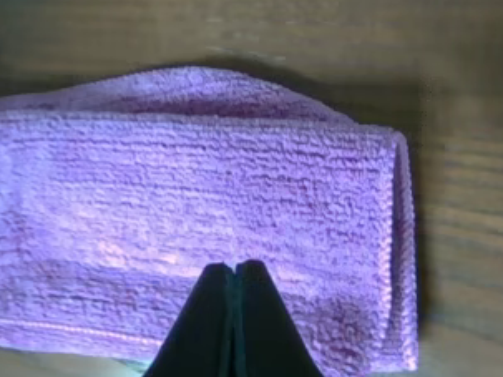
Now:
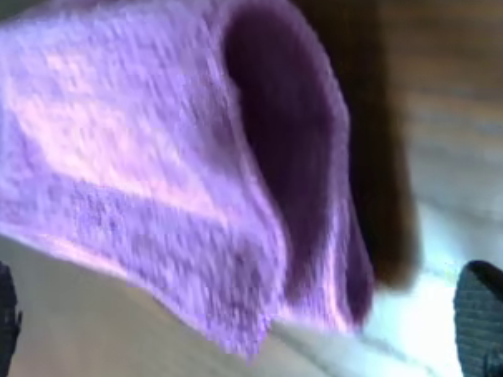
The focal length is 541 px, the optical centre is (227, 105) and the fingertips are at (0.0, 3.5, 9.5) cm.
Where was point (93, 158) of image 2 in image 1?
[152, 244]
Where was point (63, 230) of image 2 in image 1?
[74, 315]
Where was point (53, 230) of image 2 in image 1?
[55, 316]
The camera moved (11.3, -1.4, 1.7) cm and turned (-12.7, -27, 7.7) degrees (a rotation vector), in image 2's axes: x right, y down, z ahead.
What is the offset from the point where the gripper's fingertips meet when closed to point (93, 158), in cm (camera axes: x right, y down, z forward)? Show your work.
In image 1: (152, 244)
Lens distortion: small
With the camera's turn undone = (152, 244) rotated by (12.7, 27, -7.7) degrees = (425, 114)
Shift in x = 425 − 93 = 332 px
Pixels from centre = 425 − 227 = 198 px
Depth = (focal length × move right − pixels from centre × move ahead) / shift = (541 × 11.3 − 198 × 1.7) / 332 = (6113.3 − 336.6) / 332 = 5776.7 / 332 = 17.4 cm
Right of the camera = (x − centre x) × depth / focal length = (93 − 227) × 17.4 / 541 = -4.3 cm
Down from the camera = (y − centre y) × depth / focal length = (158 − 105) × 17.4 / 541 = 1.7 cm
Offset = (right, down, depth) − fingertips = (-4.3, 1.7, 17.4) − (0.0, 3.5, 9.5) = (-4.3, -1.8, 7.9) cm
If I closed now, would that point be between the fingertips? no
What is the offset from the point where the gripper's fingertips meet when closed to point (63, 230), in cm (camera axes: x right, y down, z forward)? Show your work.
In image 1: (74, 315)
Lens distortion: small
With the camera's turn undone = (74, 315) rotated by (12.7, 27, -7.7) degrees = (356, 184)
Shift in x = 356 − 63 = 293 px
Pixels from centre = 356 − 227 = 129 px
Depth = (focal length × move right − pixels from centre × move ahead) / shift = (541 × 11.3 − 129 × 1.7) / 293 = (6113.3 − 219.3) / 293 = 5894 / 293 = 20.1 cm
Right of the camera = (x − centre x) × depth / focal length = (63 − 227) × 20.1 / 541 = -6.1 cm
Down from the camera = (y − centre y) × depth / focal length = (230 − 105) × 20.1 / 541 = 4.6 cm
Offset = (right, down, depth) − fingertips = (-6.1, 4.6, 20.1) − (0.0, 3.5, 9.5) = (-6.1, 1.1, 10.6) cm
If I closed now, would that point be between the fingertips? no
